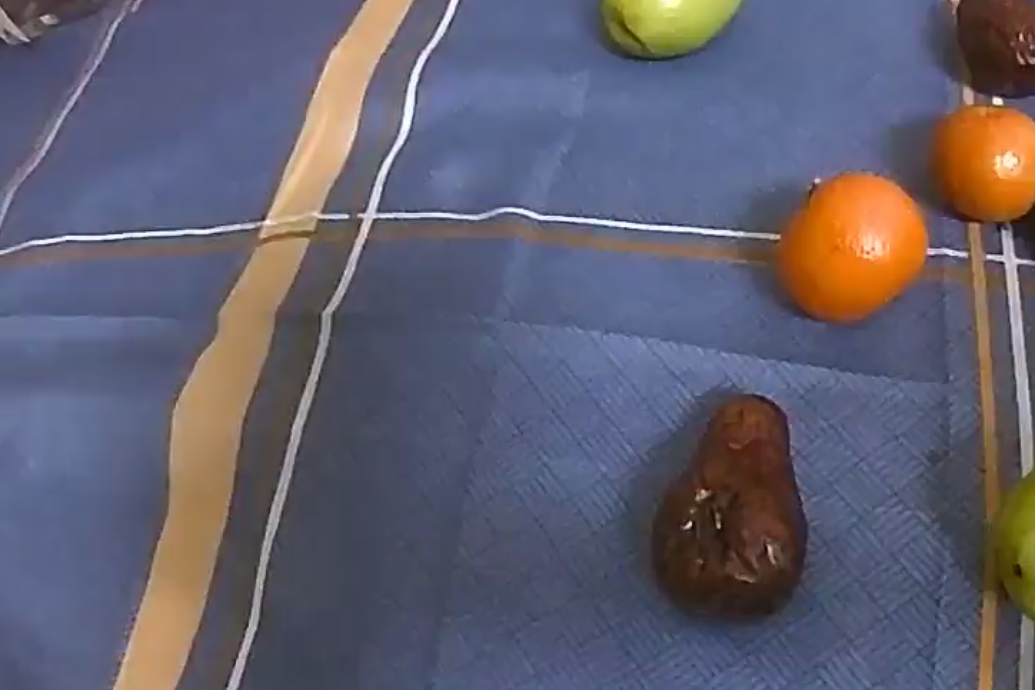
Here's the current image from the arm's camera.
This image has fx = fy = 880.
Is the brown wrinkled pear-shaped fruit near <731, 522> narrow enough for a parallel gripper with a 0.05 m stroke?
Yes
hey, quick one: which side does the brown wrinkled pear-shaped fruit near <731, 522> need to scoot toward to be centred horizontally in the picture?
left
